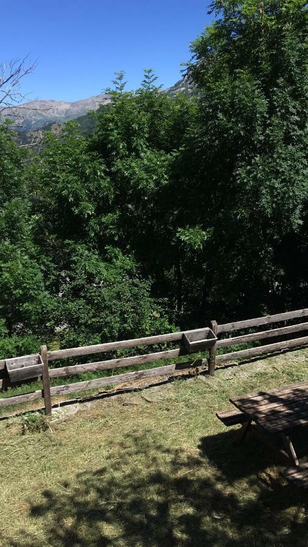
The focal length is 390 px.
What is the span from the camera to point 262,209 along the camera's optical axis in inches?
374

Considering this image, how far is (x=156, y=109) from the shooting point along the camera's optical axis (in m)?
12.8

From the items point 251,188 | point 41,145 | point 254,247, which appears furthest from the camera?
point 41,145

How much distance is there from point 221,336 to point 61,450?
8024mm

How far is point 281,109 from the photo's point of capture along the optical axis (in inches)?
389

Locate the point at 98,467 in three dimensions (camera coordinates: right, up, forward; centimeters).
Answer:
(-74, -263, 525)

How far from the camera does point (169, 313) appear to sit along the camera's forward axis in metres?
12.0

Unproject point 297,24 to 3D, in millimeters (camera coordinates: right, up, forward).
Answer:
(4053, 7048, 10992)

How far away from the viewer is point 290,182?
9.27 metres

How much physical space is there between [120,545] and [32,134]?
25.7 meters

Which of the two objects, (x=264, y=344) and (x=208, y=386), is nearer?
(x=208, y=386)

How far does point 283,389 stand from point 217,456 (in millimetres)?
1308

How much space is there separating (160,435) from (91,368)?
1.66 m

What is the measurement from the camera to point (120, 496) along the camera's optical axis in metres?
4.69

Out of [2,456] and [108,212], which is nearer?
[2,456]

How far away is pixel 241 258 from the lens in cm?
1178

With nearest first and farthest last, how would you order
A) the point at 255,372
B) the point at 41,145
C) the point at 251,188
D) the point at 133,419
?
the point at 133,419
the point at 255,372
the point at 251,188
the point at 41,145

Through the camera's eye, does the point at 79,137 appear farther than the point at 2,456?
Yes

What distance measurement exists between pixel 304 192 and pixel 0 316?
330 inches

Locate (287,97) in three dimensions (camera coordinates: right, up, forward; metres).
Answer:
(3.36, 4.45, 9.82)

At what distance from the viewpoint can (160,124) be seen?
12.8 m

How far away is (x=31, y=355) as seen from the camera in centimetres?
644

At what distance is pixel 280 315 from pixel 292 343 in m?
0.83
